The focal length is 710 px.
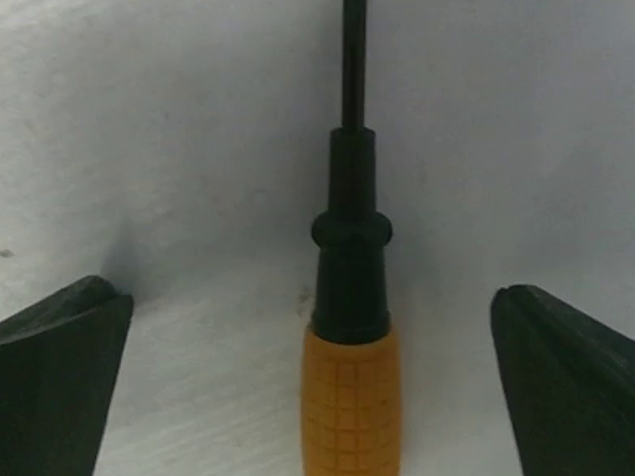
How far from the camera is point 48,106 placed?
0.13 meters

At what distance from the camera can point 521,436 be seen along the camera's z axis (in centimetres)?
12.5

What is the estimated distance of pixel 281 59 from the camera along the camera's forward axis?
13.1 centimetres

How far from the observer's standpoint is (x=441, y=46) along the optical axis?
13.3cm

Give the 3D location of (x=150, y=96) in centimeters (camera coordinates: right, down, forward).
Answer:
(-3.1, -2.7, 13.2)

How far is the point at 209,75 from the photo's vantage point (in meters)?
0.13

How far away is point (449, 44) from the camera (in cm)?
13.3

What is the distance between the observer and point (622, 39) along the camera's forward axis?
13.6 centimetres

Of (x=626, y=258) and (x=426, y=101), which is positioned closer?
(x=426, y=101)

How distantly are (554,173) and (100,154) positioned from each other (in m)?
0.09

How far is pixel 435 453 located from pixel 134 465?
0.239 feet

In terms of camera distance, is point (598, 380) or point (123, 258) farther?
point (123, 258)

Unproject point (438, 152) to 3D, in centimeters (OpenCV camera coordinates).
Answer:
(2.4, -1.7, 14.2)

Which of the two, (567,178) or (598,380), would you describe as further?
(567,178)

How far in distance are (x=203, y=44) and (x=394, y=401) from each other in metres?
0.08

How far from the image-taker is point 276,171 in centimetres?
14.1

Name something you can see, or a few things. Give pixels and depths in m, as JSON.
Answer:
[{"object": "screwdriver", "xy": [351, 382], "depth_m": 0.143}]

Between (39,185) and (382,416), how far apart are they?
83 mm
